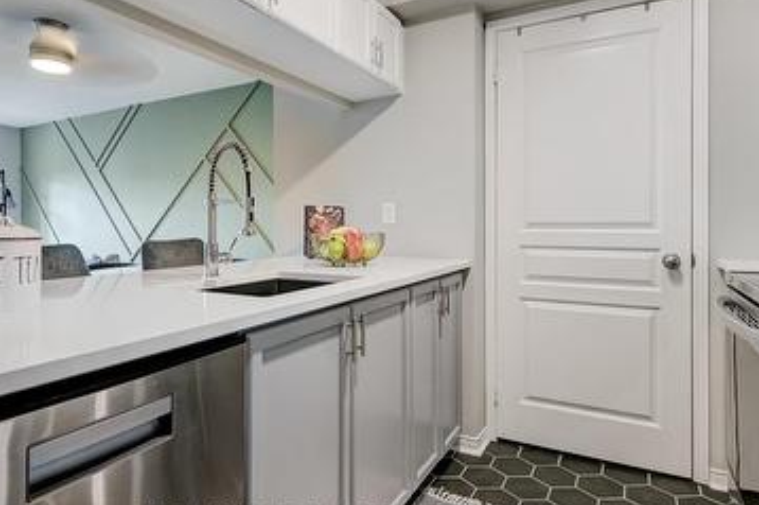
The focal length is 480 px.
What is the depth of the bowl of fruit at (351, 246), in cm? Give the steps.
Opposite edges: (318, 247), (384, 247)
True size ~ 27.8 cm
Apparent size = 384 - 318 = 66 px
Distance = focal length * true size / apparent size = 480 * 27.8 / 66 = 202.2 cm
